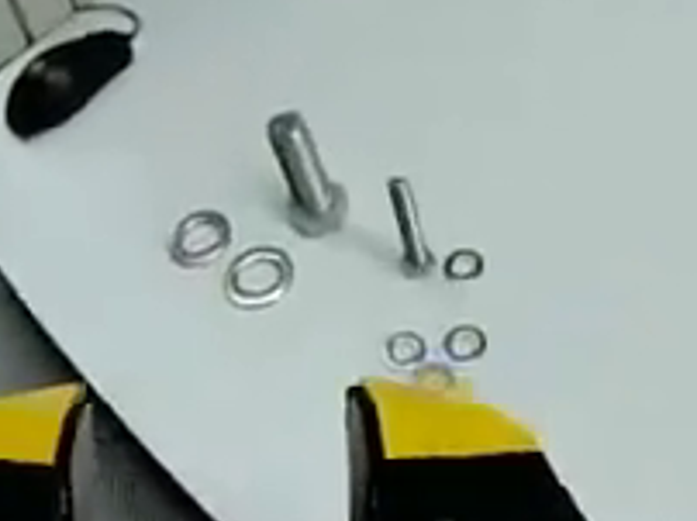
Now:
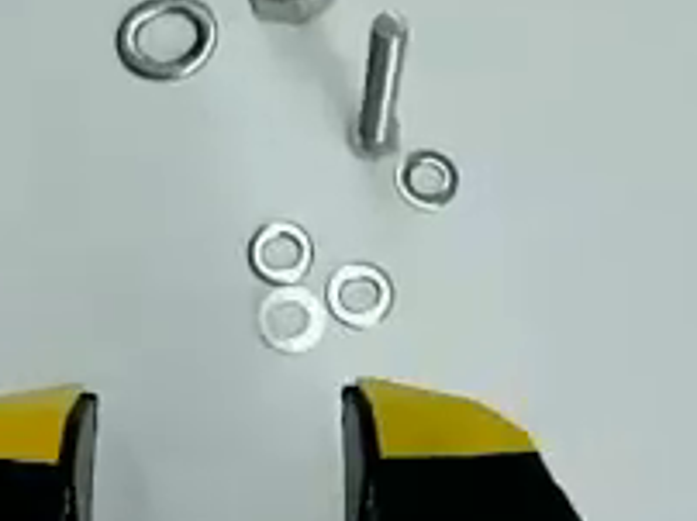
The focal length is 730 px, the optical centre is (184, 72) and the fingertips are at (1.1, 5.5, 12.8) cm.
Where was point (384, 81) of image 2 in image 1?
[409, 221]
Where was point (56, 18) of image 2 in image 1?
[176, 300]
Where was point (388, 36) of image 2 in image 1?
[400, 187]
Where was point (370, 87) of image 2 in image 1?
[404, 233]
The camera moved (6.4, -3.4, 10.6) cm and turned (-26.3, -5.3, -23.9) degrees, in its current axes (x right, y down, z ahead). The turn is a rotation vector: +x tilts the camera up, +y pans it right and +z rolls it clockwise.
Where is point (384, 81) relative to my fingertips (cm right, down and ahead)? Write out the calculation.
Same point in image 1: (409, 221)
Lens distortion: too large to triangulate
Depth by eye ~ 18.6 cm
Right of the camera = (x - centre x) * depth / focal length = (384 - 184) * 18.6 / 730 = 5.1 cm
Down from the camera = (y - centre y) * depth / focal length = (81 - 72) * 18.6 / 730 = 0.2 cm
From the fingertips = (right, down, depth) - fingertips = (5.1, 0.2, 18.6) - (1.1, 5.5, 12.8) = (4.0, -5.3, 5.8) cm
If I closed now, would that point be between the fingertips? no
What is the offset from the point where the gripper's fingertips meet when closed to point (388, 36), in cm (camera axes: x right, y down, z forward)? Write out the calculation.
Same point in image 1: (400, 187)
Lens distortion: small
With the camera's turn undone = (400, 187) rotated by (26.3, 5.3, 23.9) degrees = (479, -50)
Disparity in x = 479 - 388 = 91 px
Pixels from centre = 479 - 184 = 295 px
Depth = (focal length * move right - pixels from centre * move ahead) / disparity = (730 * 6.4 - 295 * 10.6) / 91 = (4672 - 3127) / 91 = 1545 / 91 = 17.0 cm
Right of the camera ~ 4.9 cm
Down from the camera ~ -0.9 cm
From the fingertips = (right, down, depth) - fingertips = (4.9, -0.9, 17.0) - (1.1, 5.5, 12.8) = (3.8, -6.4, 4.2) cm
If I closed now, would that point be between the fingertips? no
